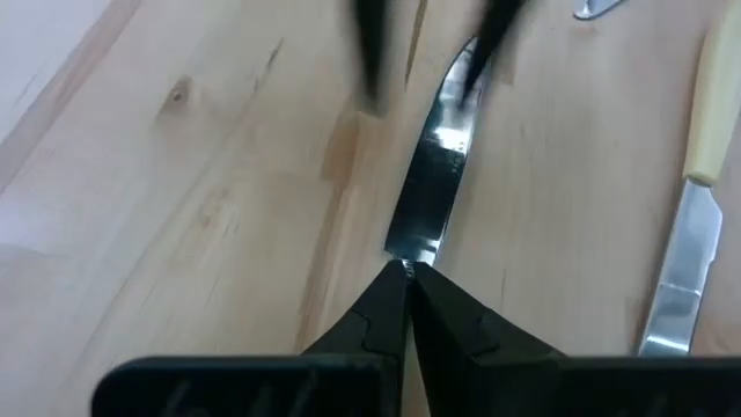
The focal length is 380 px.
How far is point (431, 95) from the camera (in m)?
0.150
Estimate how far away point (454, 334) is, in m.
0.065
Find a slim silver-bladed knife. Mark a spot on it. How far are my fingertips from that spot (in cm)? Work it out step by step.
Where the fingertips would meet: at (408, 277), depth ≈ 11.0 cm
Slim silver-bladed knife: at (434, 185), depth ≈ 13.2 cm
Forward = object depth - fingertip depth = 13.2 - 11.0 = 2.2 cm
Right of the fingertips ≈ 1.1 cm
Down from the fingertips ≈ -2.8 cm
Straight-line distance = sqrt(forward^2 + right^2 + down^2) = sqrt(2.2^2 + 1.1^2 + (-2.8)^2) = 3.7 cm
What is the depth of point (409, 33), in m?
0.162
